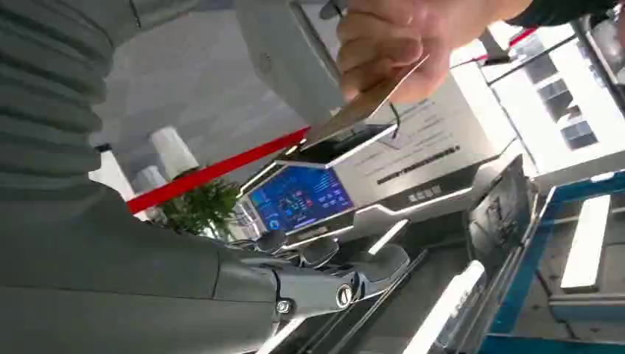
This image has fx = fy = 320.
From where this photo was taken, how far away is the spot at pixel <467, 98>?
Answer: Its depth is about 201.8 in.
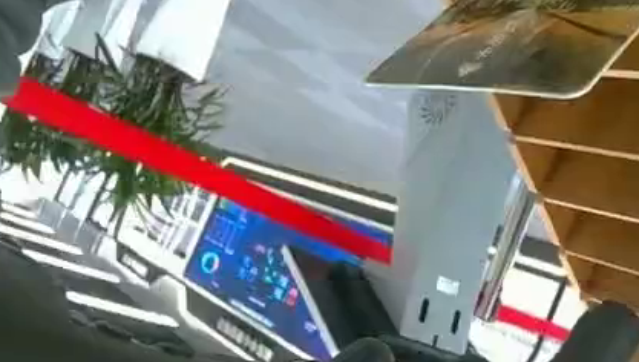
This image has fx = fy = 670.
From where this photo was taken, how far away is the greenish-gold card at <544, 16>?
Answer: Its depth is about 4.7 in.
